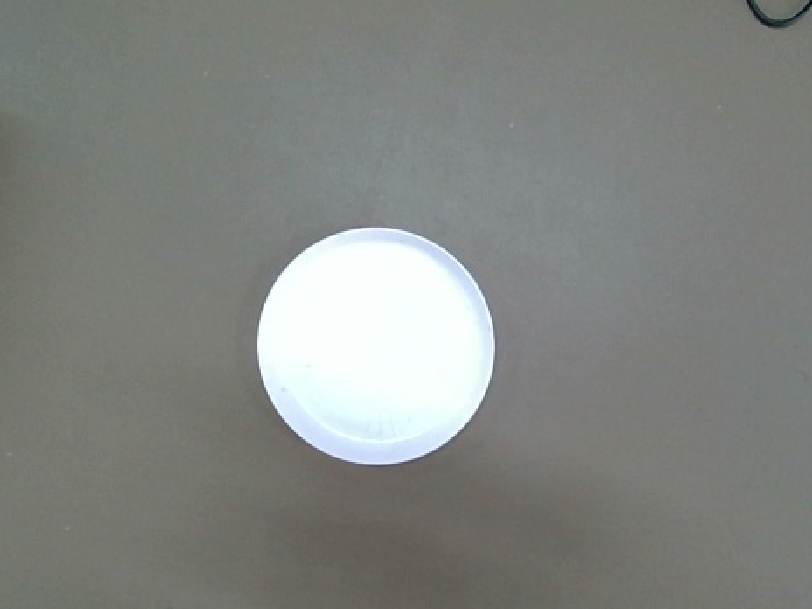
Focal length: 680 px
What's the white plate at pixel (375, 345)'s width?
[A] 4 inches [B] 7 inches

B

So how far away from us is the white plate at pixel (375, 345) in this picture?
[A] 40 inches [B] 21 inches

B

